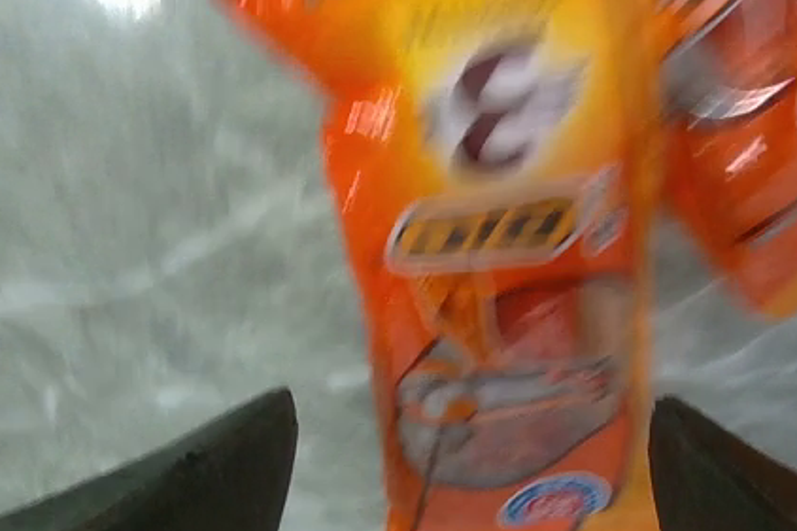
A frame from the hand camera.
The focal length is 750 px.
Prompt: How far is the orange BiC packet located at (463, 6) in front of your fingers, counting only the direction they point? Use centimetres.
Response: Ignoring sideways offset, the orange BiC packet located at (463, 6) is ahead of the fingertips along the tool axis by 2.2 centimetres.

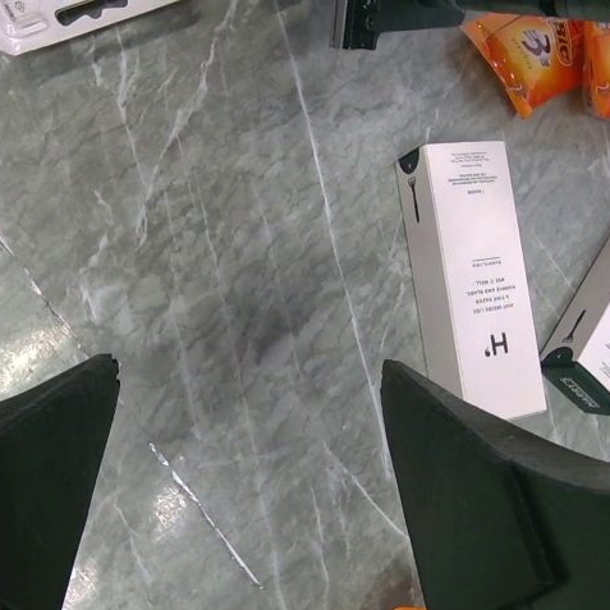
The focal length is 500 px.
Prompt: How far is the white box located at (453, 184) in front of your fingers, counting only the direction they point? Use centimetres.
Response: Ignoring sideways offset, the white box located at (453, 184) is ahead of the fingertips along the tool axis by 15.9 centimetres.

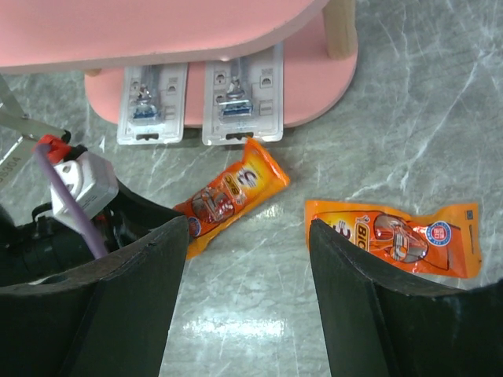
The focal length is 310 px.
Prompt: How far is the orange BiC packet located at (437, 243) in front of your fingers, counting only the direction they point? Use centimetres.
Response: Ignoring sideways offset, the orange BiC packet located at (437, 243) is ahead of the fingertips along the tool axis by 7.0 centimetres.

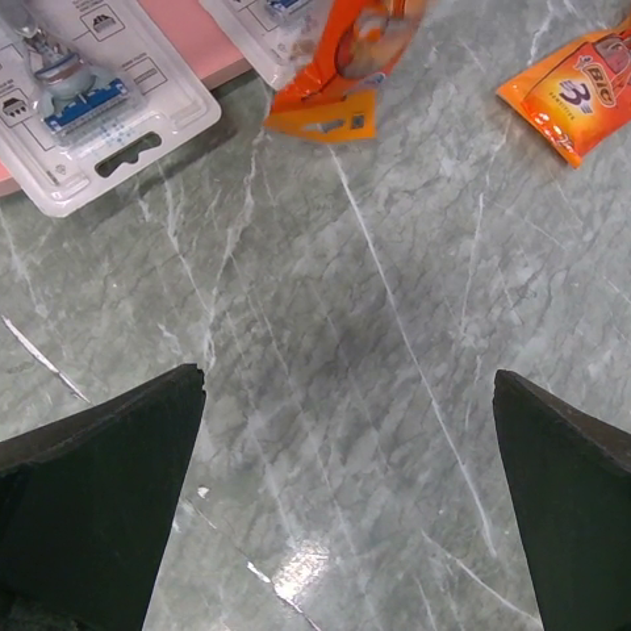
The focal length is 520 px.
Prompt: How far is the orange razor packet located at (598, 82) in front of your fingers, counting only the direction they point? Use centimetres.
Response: Ignoring sideways offset, the orange razor packet located at (598, 82) is ahead of the fingertips along the tool axis by 26.3 centimetres.

